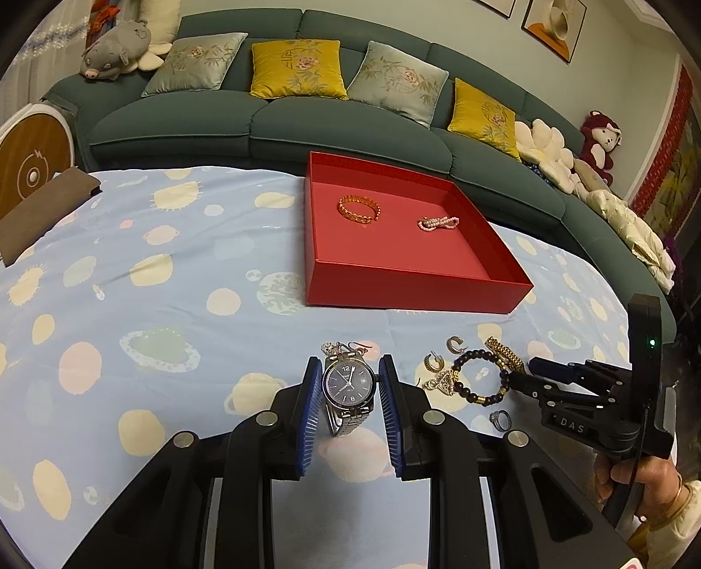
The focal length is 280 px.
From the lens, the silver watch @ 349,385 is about 114mm away.
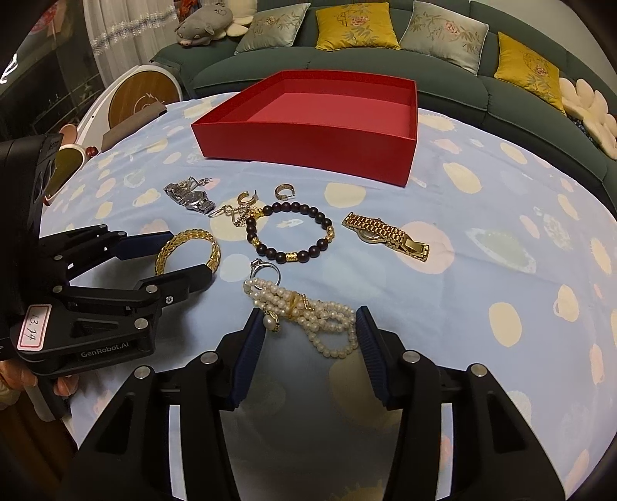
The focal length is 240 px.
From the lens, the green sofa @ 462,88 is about 552mm away.
